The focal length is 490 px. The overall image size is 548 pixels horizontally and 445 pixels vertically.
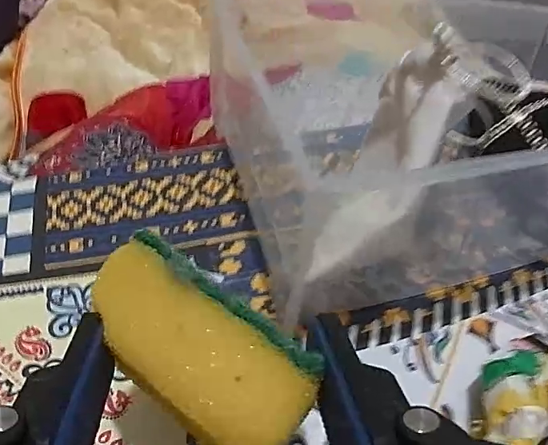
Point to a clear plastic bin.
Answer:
[452,166]

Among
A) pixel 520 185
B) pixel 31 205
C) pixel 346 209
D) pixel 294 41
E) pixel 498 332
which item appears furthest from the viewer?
pixel 294 41

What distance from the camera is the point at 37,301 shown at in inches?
7.46

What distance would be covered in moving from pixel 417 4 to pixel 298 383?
0.250m

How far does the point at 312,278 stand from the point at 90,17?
63.8 cm

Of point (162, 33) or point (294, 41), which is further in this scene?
point (162, 33)

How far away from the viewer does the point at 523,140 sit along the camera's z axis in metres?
0.241

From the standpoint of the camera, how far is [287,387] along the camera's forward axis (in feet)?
0.321

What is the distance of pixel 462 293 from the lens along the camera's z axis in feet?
0.680

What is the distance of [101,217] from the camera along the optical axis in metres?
0.228

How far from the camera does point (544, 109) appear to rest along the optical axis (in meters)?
0.243

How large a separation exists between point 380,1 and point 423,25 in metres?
0.036

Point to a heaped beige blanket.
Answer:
[212,6]

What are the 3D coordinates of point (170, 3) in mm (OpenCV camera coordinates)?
(-147, -323, 662)

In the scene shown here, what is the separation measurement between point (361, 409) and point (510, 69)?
0.440 feet

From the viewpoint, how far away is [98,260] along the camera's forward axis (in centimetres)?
20.8

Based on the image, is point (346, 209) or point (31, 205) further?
point (31, 205)

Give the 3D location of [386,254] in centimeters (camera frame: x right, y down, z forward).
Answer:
(4.0, 1.1, 17.0)

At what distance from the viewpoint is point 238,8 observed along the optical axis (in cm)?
24.1
